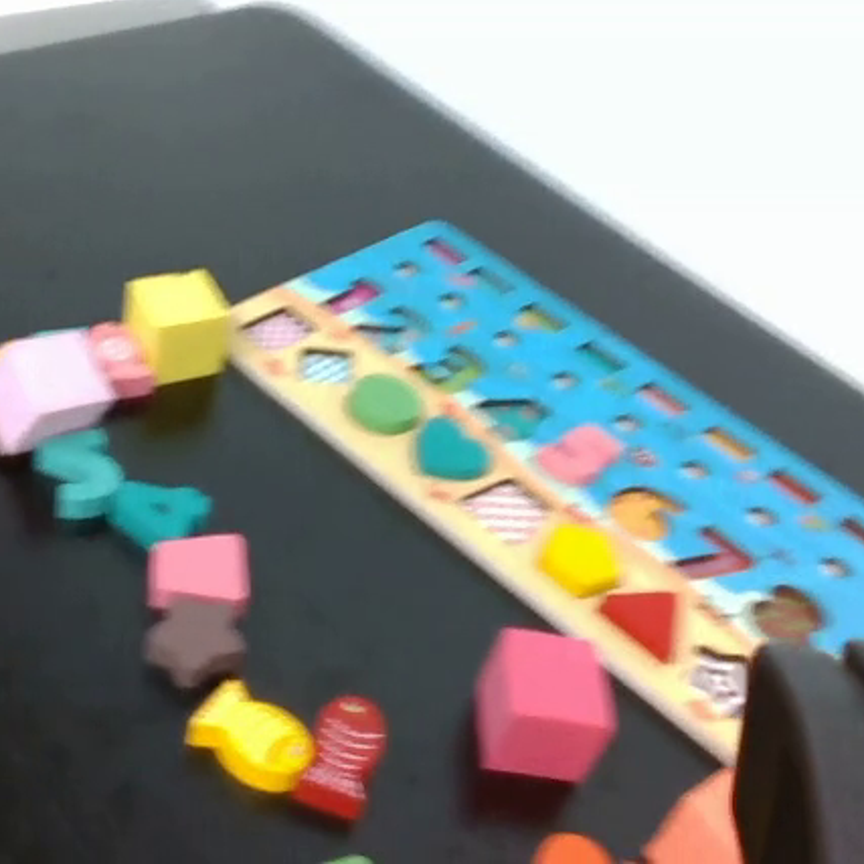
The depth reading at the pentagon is 49.3 cm.
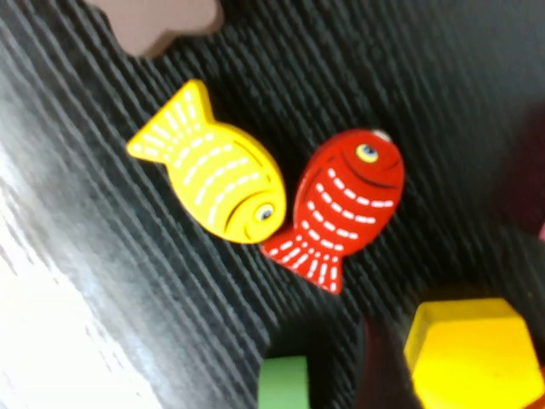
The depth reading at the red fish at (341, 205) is 12.6 cm.
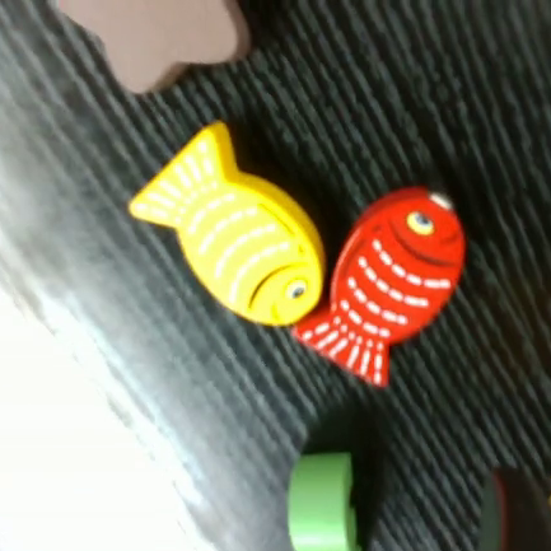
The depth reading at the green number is 17.0 cm.
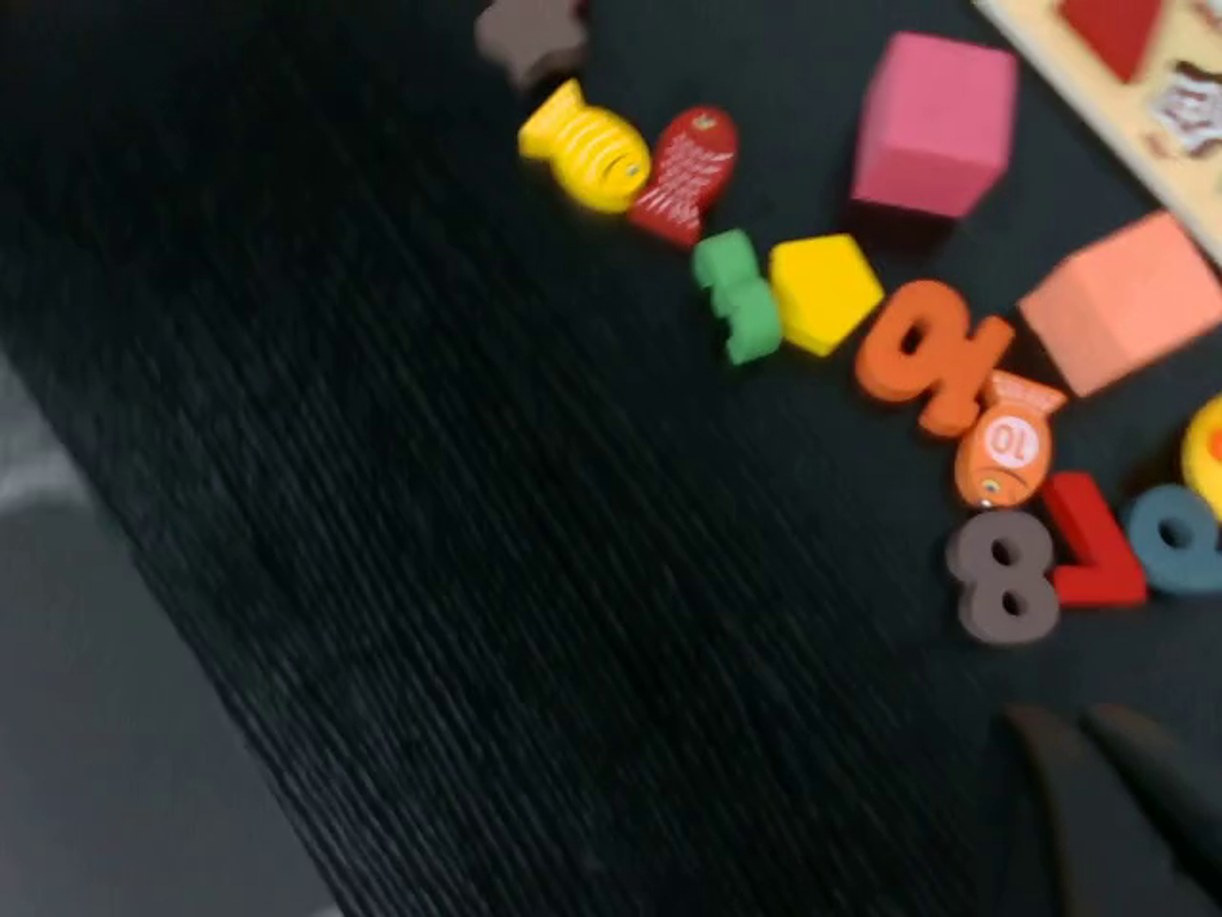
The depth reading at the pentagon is 34.4 cm.
